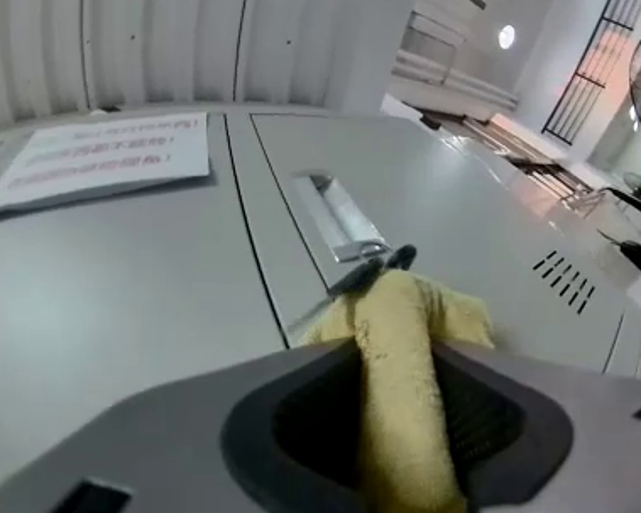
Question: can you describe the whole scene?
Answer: a gripper is holding a fuzzy yellow cloth up against a grey metal cabinet with a recessed handle and vent slots. a white sign with red printed text is on the left, and a corrugated white surface runs behind the cabinet. at the upper right there's a room with white walls, a barred window and a bright round light.

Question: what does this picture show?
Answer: a gripper holding a yellow cloth against a light grey metal cabinet door, near its recessed handle.

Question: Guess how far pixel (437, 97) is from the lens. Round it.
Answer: About 3.6 meters.

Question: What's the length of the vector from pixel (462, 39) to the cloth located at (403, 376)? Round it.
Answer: About 5.5 meters.

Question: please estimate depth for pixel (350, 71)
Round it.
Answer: About 1.0 meters.

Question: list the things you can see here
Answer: yellow cloth, gripper, grey cabinet, handle, vent slots, white sign with red text, barred window, light

